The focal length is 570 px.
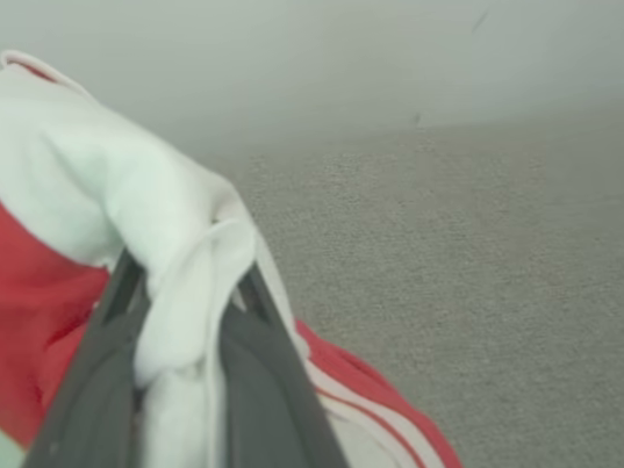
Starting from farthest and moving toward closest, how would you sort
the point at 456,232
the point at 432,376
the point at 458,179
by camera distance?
1. the point at 458,179
2. the point at 456,232
3. the point at 432,376

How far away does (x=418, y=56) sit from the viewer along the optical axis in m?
0.498

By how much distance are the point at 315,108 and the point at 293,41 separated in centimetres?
6.5

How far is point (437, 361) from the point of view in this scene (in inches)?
9.69

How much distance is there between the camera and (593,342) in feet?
0.893

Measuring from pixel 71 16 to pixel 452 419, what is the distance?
0.342m

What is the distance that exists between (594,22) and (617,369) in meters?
0.386

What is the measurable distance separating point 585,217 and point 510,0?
0.233 meters

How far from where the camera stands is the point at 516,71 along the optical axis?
1.788ft

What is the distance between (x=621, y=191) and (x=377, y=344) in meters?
0.218

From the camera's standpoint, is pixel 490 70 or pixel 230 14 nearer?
pixel 230 14

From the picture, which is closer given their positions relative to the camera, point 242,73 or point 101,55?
point 101,55

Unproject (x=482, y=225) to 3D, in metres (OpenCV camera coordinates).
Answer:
(0.090, -0.005, 0.333)

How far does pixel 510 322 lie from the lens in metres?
0.273

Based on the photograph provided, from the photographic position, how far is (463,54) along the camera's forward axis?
1.684 feet

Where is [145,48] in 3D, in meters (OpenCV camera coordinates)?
(-0.121, -0.139, 0.402)

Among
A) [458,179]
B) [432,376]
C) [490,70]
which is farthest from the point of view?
[490,70]

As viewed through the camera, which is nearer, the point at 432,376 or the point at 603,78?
the point at 432,376

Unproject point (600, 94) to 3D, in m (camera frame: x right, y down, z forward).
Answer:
(0.265, -0.132, 0.596)

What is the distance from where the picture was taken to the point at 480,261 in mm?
305

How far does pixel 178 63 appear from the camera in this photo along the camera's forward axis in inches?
16.48

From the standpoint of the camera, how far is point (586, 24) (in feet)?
1.774

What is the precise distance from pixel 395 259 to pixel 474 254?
0.041 metres
